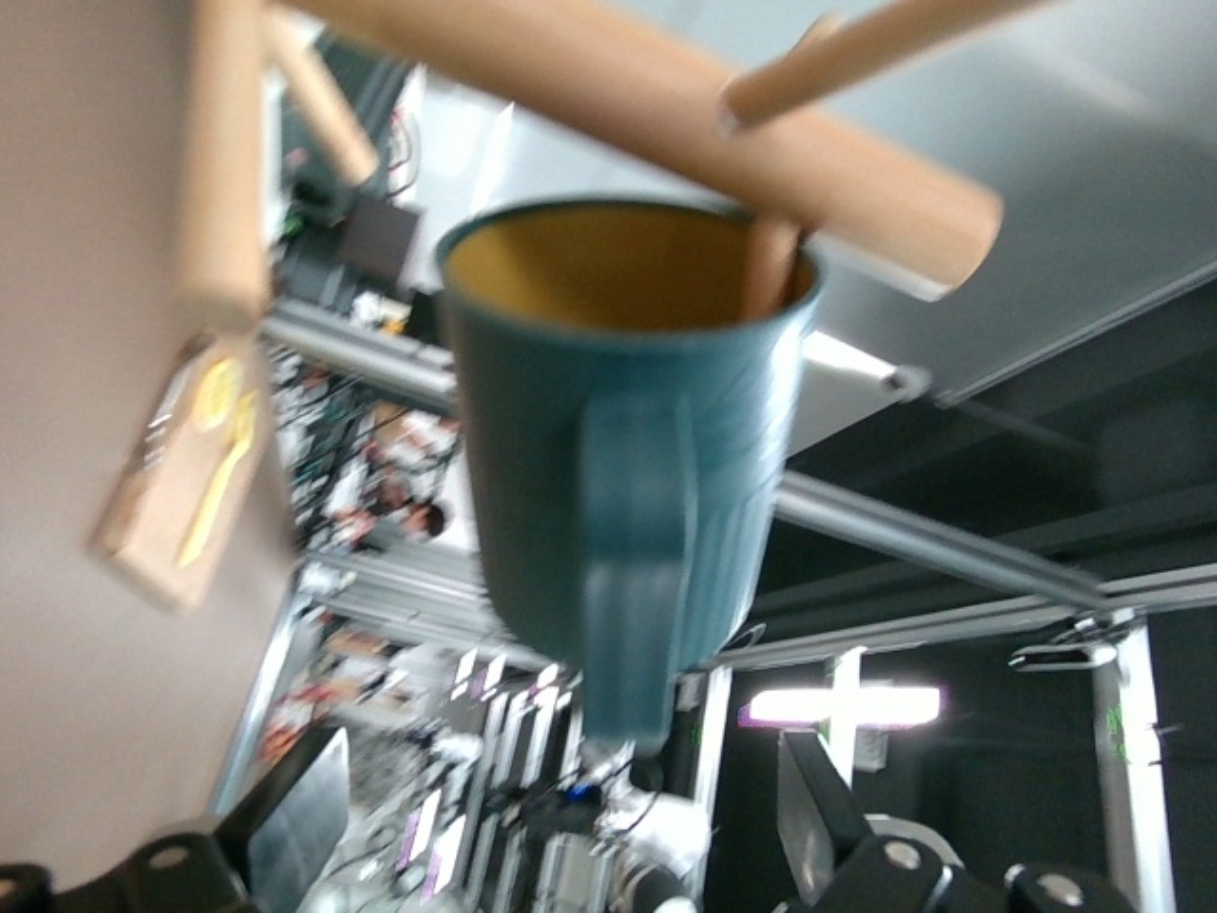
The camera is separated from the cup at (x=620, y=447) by 13 centimeters.
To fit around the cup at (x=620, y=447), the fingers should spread 7 centimeters.
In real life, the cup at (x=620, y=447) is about 11 centimeters long.
